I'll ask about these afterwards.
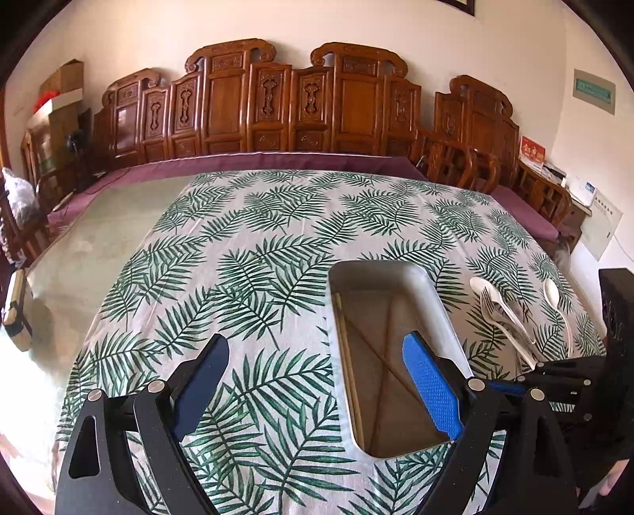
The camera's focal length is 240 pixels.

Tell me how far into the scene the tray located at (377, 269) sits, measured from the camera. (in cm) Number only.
29.0
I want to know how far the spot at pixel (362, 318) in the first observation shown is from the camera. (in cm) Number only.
28.4
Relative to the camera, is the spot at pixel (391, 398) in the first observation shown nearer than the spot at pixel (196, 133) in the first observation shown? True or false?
true
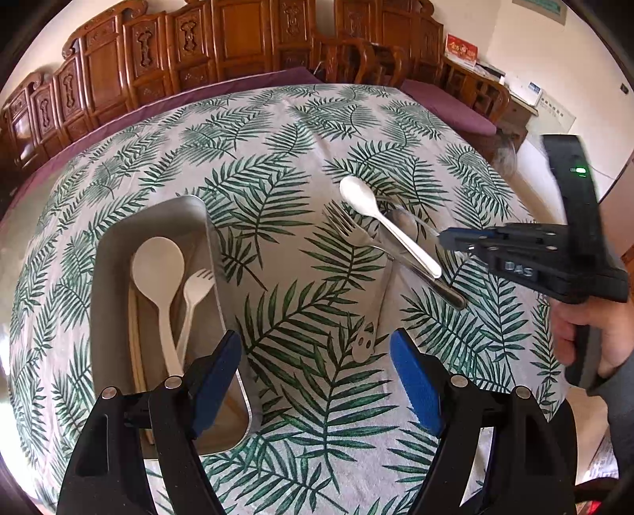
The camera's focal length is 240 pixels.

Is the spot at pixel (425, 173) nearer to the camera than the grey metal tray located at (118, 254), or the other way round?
grey metal tray located at (118, 254)
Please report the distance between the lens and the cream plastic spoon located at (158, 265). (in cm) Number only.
19.1
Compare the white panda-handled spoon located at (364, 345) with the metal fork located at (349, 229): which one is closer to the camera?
white panda-handled spoon
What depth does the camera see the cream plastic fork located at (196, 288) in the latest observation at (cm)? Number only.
18.6
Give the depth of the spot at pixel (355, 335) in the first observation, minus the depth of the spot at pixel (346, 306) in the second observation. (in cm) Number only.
5.3
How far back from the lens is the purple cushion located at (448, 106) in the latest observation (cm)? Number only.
77.6
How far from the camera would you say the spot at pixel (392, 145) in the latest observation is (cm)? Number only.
35.4
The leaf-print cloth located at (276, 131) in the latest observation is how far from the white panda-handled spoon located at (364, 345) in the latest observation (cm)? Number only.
34.6
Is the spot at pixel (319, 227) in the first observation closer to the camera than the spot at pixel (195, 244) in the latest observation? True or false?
false
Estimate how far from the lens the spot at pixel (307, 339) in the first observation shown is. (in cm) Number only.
26.3
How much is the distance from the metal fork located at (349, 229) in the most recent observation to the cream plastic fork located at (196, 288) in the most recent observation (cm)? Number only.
16.2
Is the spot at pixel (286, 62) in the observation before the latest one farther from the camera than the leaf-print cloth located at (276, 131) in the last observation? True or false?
true
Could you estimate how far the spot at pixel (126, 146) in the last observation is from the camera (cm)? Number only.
34.4
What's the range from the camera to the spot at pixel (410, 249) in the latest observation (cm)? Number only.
24.0
